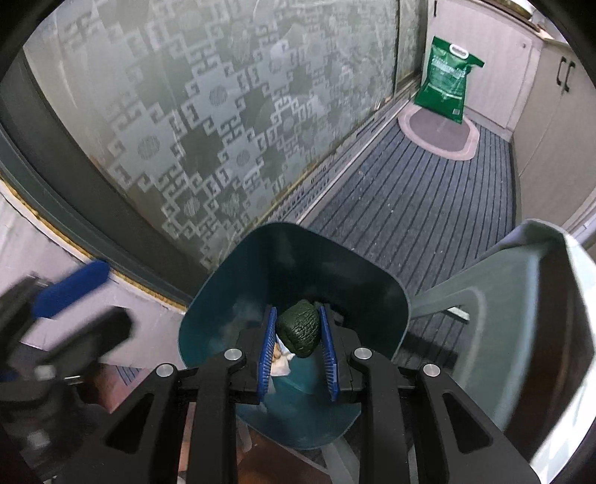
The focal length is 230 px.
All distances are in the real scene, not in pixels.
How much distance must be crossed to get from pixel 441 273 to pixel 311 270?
38.8 cm

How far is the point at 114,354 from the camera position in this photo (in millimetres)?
227

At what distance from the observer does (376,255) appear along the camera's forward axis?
56.0 centimetres

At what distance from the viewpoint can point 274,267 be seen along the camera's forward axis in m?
0.37

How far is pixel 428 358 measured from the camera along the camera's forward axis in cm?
42.6

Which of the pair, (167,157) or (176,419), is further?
(167,157)

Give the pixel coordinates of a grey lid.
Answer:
(529, 298)

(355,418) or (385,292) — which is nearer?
(355,418)

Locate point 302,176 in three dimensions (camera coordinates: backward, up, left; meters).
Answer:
(-0.516, 0.175, -0.013)

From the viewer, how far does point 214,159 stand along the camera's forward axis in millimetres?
294

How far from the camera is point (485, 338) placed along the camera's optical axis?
0.10 m

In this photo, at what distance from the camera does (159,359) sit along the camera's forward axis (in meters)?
0.33

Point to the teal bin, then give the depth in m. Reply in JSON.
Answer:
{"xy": [380, 298], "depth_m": 0.281}

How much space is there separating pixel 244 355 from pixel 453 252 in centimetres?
64.3

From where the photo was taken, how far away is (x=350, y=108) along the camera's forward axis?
0.52m

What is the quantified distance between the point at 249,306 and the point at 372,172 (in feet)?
1.87

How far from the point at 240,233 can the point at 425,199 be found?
55.3 cm

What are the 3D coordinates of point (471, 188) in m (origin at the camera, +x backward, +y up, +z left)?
(-0.621, 0.225, -0.622)

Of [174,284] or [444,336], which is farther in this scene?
[444,336]
